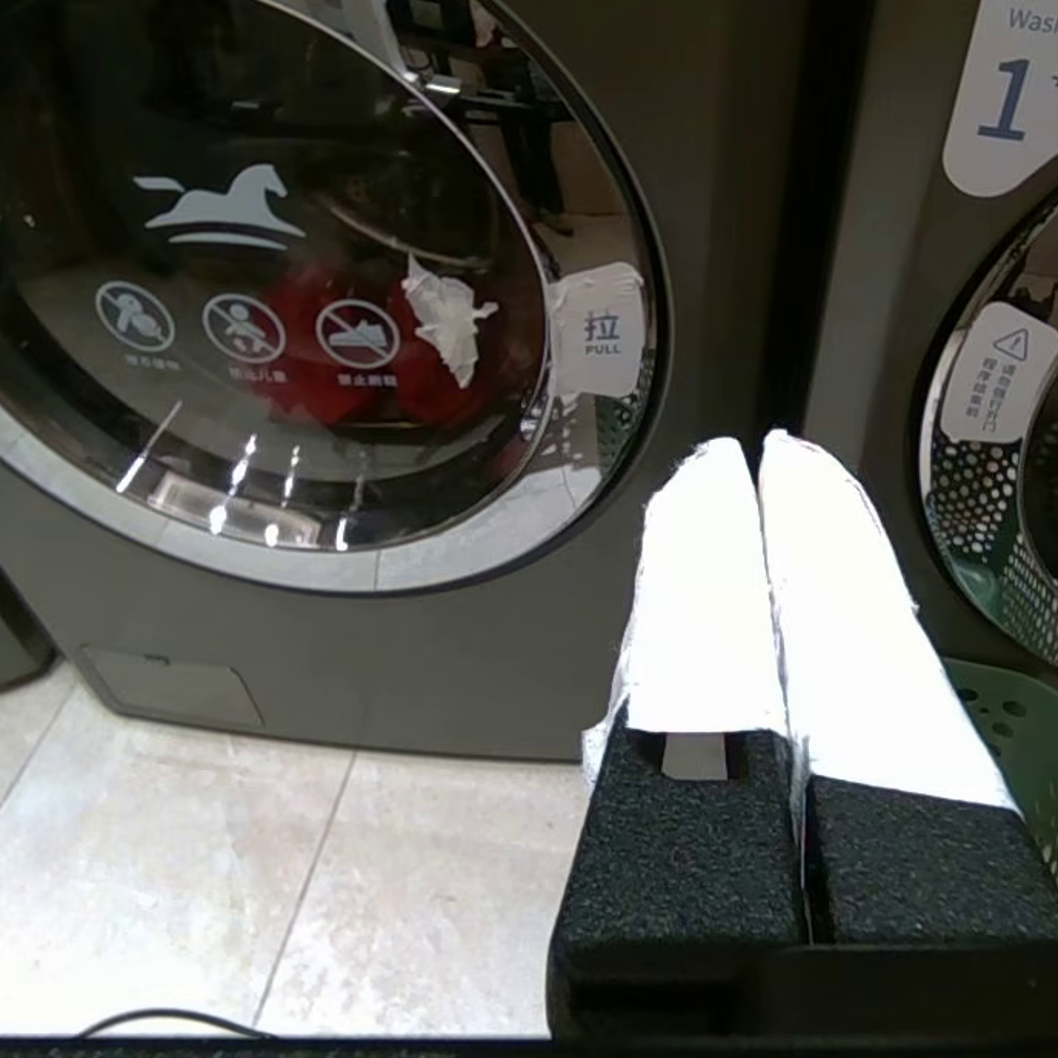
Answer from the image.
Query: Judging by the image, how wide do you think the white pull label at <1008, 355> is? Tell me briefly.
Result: 5.4 cm or so.
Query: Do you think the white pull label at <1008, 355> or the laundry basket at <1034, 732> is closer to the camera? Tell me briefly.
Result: Looks like the white pull label.
